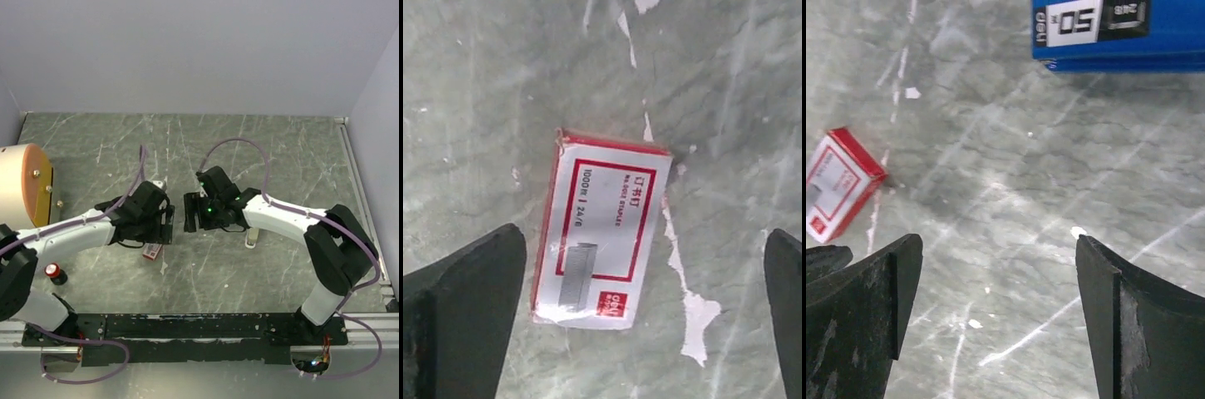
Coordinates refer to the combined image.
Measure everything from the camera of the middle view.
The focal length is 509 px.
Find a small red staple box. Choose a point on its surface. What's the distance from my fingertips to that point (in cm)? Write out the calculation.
Where the fingertips would meet: pixel (642, 235), depth: about 14.9 cm
Small red staple box: pixel (599, 229), depth: about 17.3 cm
Ahead = object depth - fingertip depth = 17.3 - 14.9 = 2.4 cm
Right of the fingertips: about -1.6 cm
Down from the fingertips: about 0.1 cm
Distance = sqrt(ahead^2 + right^2 + down^2) = sqrt(2.4^2 + (-1.6)^2 + 0.1^2) = 2.9 cm
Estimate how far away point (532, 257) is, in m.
0.188
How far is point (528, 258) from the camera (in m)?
0.188
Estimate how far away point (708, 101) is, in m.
0.181
